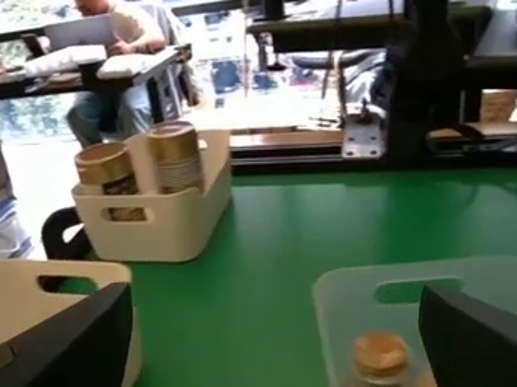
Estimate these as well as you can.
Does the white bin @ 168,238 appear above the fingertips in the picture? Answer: Yes
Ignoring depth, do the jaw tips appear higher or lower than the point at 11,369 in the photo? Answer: Higher
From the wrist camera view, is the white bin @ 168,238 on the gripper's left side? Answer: Yes
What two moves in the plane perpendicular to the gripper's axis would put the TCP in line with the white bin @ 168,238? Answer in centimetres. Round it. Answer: 6 cm to the left, then 13 cm down
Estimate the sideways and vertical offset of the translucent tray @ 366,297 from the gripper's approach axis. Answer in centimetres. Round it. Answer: 9 cm to the right, then 10 cm down
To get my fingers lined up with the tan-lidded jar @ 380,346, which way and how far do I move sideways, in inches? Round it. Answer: 3 in to the right
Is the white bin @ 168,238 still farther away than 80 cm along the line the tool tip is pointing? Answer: No
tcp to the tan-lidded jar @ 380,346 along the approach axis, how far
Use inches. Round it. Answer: 6 in
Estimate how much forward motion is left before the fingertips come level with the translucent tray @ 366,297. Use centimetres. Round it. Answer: 19 cm
